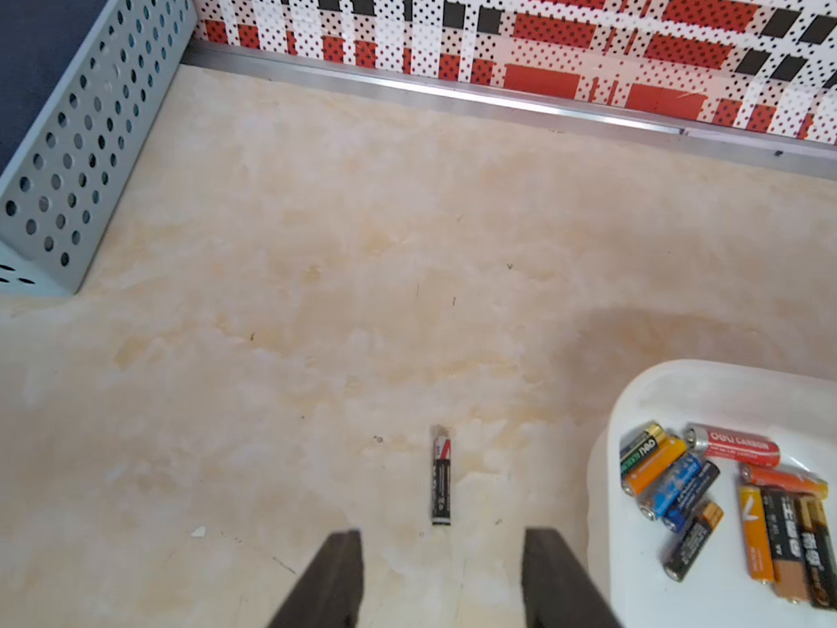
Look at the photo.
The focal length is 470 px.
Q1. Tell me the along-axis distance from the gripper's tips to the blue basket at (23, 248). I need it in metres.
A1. About 0.172 metres

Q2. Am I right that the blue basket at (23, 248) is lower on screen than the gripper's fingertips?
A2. No

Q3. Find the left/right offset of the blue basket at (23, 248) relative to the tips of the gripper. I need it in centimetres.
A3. 22.4 centimetres to the left

